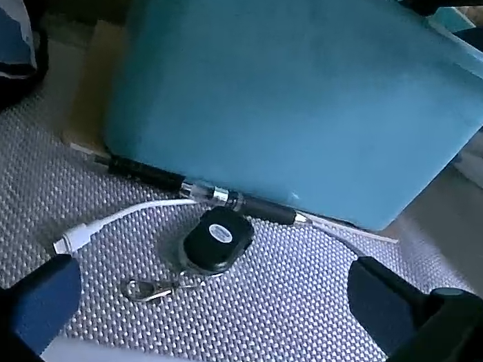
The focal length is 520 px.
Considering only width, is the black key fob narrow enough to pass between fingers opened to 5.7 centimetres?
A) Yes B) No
A)
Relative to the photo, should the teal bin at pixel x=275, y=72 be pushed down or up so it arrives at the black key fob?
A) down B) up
A)
